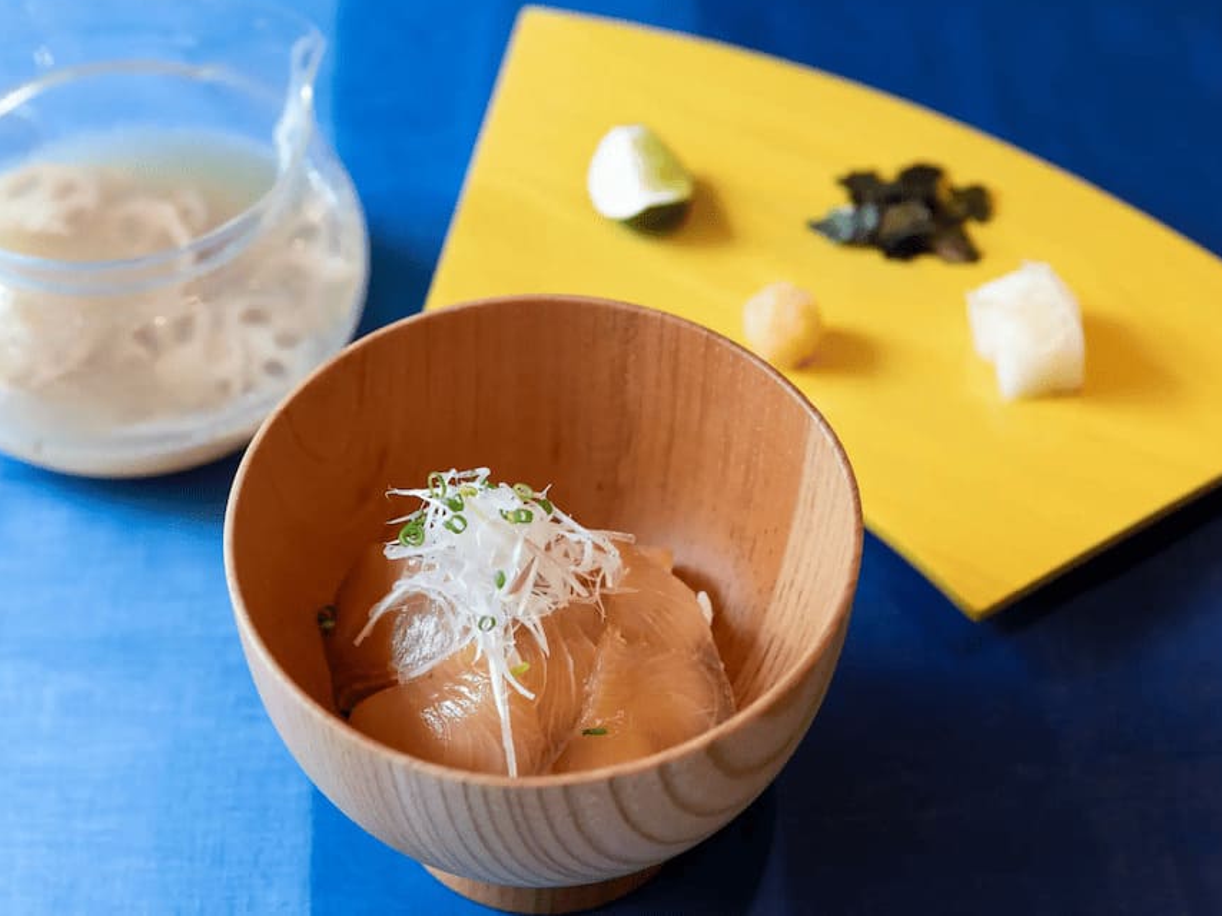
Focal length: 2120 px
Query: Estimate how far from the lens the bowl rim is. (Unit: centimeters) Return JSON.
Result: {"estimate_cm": 36.8}
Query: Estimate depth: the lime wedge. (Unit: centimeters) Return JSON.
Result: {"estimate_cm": 57.3}
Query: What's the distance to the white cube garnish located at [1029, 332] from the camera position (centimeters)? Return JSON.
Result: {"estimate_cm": 52.8}
